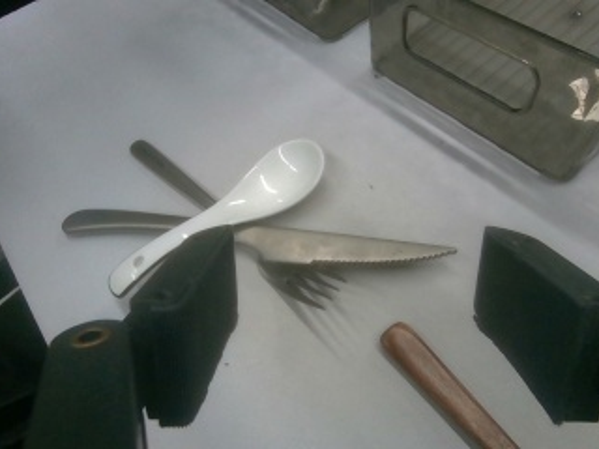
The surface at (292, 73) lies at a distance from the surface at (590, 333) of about 270 millimeters.
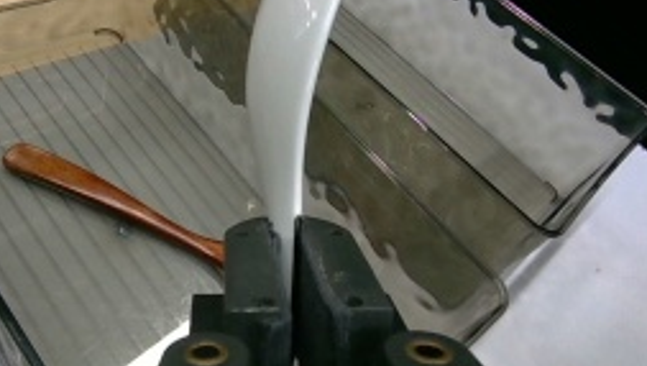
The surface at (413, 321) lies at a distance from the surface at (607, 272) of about 178 millimeters.
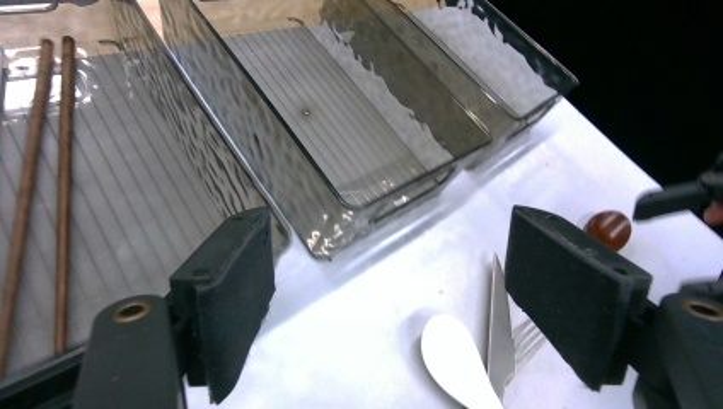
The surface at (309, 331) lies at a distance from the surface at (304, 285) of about 31 millimeters.
